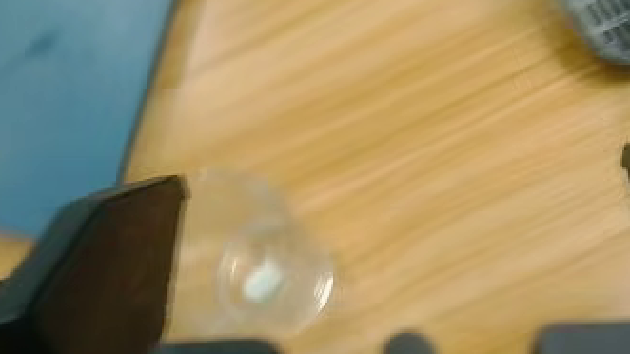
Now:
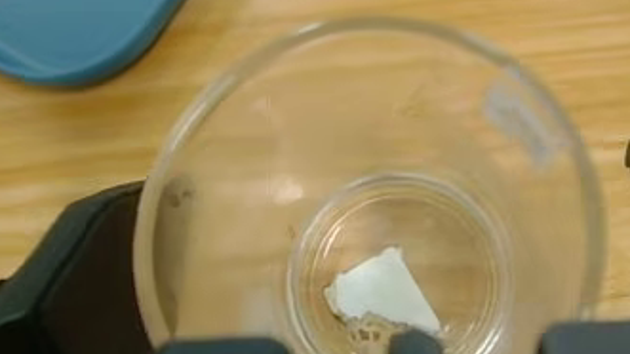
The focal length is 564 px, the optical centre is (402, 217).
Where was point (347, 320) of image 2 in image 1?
[252, 305]
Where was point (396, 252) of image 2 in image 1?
[268, 264]
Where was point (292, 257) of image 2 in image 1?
[216, 283]
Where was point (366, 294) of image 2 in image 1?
[258, 289]
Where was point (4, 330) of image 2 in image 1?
on the gripper
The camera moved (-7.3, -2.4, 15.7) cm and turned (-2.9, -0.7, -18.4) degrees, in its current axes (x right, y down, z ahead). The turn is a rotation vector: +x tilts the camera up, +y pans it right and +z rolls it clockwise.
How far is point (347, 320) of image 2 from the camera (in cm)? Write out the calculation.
In image 1: (252, 305)
Lens distortion: small
Without the rotation = (252, 305) rotated by (2.9, 0.7, 18.4) degrees = (244, 226)
Disparity in x = 244 - 347 = -103 px
Pixels from centre = 244 - 402 = -158 px
Depth = (focal length * move right - pixels from centre * move ahead) / disparity = (564 * (-7.3) - (-158) * 15.7) / (-103) = (-4117.2 - (-2480.6)) / (-103) = -1636.6 / (-103) = 15.9 cm
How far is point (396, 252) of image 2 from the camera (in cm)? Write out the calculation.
In image 1: (268, 264)
Lens distortion: small
Without the rotation = (268, 264) rotated by (2.9, 0.7, 18.4) degrees = (272, 192)
Disparity in x = 272 - 396 = -124 px
Pixels from centre = 272 - 402 = -130 px
Depth = (focal length * move right - pixels from centre * move ahead) / disparity = (564 * (-7.3) - (-130) * 15.7) / (-124) = (-4117.2 - (-2041)) / (-124) = -2076.2 / (-124) = 16.7 cm
